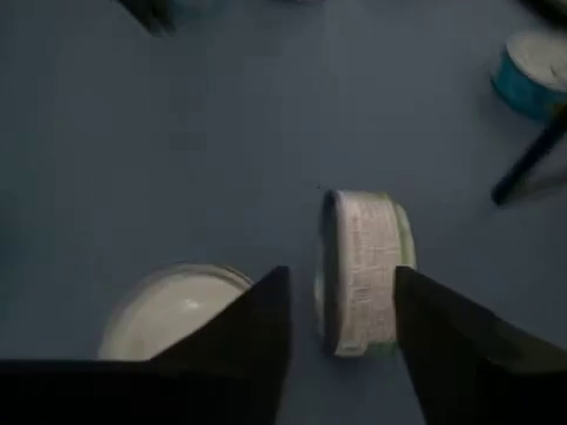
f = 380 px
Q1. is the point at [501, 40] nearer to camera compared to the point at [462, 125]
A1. No

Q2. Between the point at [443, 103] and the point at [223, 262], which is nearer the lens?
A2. point at [223, 262]

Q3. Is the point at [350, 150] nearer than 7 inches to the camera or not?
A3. No

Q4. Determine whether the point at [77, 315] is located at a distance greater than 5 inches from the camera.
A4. Yes

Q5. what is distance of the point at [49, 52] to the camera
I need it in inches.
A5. 13.9

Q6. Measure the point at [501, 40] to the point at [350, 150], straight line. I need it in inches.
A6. 8.9

